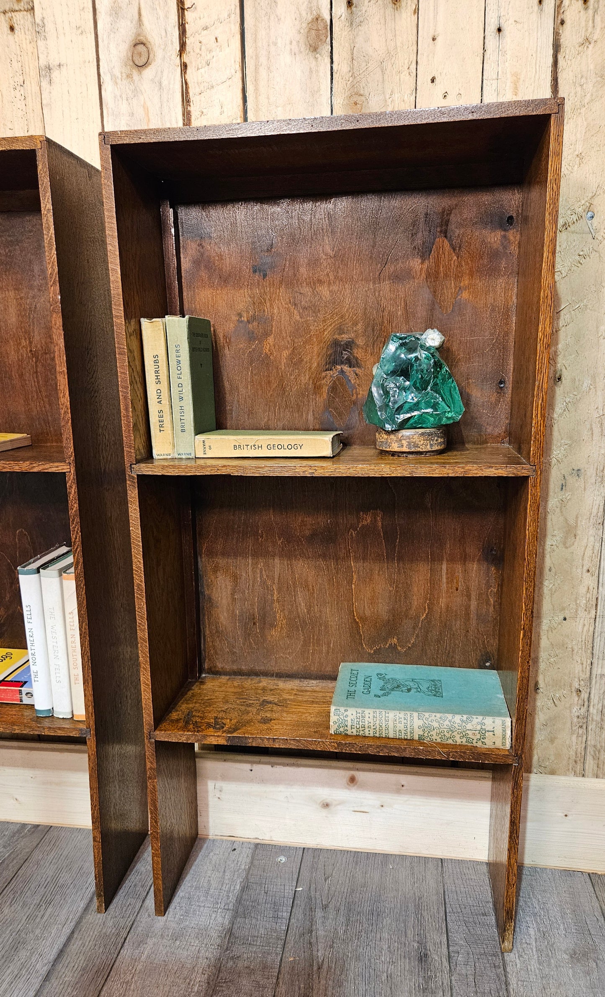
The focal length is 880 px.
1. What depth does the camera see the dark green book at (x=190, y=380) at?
38.3 in
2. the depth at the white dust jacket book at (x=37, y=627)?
41.8 in
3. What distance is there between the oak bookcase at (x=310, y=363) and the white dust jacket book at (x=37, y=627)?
18.1 in
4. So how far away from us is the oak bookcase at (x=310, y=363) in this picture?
42.2 in
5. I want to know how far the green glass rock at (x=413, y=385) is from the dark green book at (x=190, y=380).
9.6 in
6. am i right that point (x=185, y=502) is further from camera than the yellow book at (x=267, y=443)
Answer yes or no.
yes
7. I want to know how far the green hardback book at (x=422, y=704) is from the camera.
39.6 in
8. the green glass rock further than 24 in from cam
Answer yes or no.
yes
